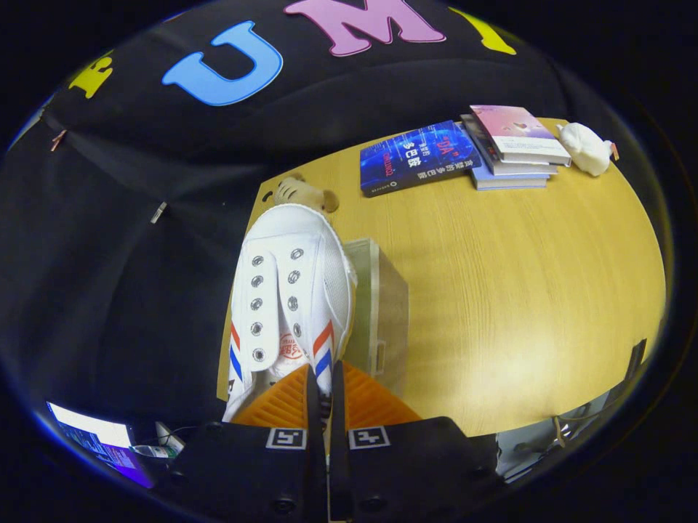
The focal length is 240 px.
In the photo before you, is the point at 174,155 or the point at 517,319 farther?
the point at 174,155

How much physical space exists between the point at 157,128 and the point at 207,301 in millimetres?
851

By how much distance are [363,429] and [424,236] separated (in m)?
0.41

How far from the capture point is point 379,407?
0.290 ft

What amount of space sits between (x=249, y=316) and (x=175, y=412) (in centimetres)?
97.7

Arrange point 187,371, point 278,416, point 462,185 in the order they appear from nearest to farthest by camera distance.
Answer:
1. point 278,416
2. point 462,185
3. point 187,371

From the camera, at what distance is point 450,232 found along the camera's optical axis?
1.336 ft

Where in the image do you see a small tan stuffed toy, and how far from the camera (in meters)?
(303,192), 0.546 meters

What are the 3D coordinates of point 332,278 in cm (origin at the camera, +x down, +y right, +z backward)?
(1.2, -1.0, -14.6)

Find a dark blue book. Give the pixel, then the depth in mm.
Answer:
(416, 158), 449 mm

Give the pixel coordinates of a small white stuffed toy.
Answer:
(587, 147)

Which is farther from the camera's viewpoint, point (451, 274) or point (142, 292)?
point (142, 292)

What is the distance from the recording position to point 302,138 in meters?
0.68

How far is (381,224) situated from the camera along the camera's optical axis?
1.587 ft

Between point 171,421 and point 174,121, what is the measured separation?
129.3cm

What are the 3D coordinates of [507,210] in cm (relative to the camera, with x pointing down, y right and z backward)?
(-11.3, 30.2, -37.1)

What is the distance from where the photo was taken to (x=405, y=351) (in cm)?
32.6

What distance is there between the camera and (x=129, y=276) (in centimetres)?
60.1

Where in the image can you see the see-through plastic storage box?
(383, 312)

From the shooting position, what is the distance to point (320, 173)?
2.237ft

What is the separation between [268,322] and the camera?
136 mm

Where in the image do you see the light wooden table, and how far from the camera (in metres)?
(510, 290), 0.312 metres
